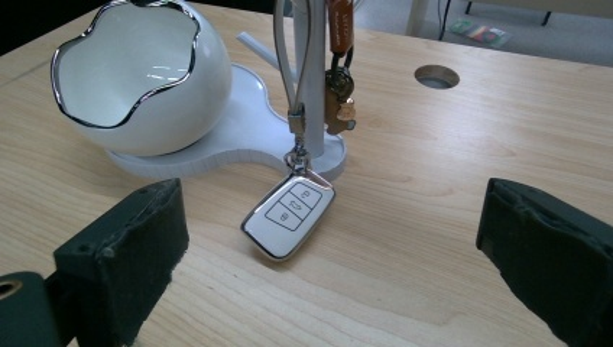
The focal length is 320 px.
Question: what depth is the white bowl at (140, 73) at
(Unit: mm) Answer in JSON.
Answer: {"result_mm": 290}

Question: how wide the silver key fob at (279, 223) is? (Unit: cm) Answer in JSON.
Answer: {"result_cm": 3.9}

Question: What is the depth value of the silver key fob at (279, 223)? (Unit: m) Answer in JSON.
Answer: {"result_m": 0.211}

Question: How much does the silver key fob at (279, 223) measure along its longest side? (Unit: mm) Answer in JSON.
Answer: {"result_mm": 66}

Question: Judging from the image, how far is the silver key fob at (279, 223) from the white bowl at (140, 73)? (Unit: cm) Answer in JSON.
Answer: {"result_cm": 20.2}

